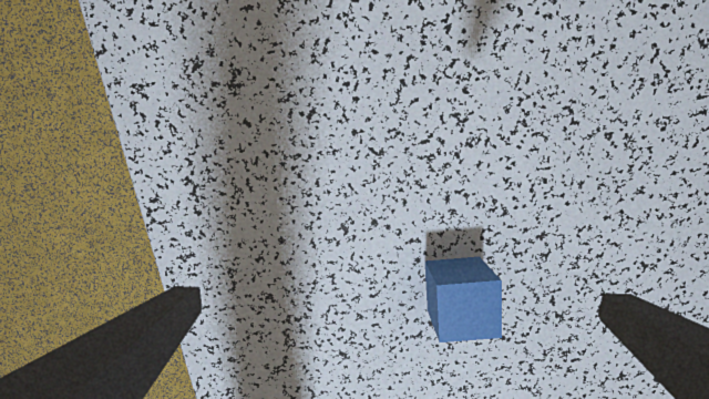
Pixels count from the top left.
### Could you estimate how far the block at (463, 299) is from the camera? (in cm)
20.5 cm, roughly.

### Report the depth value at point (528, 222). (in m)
Somewhere near 0.233 m.

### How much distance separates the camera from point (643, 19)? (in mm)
206 mm or so.

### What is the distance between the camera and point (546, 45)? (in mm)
Maybe 210 mm.

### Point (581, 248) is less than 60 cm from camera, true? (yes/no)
yes

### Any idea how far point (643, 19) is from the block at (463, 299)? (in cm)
Best guess: 19.6 cm.

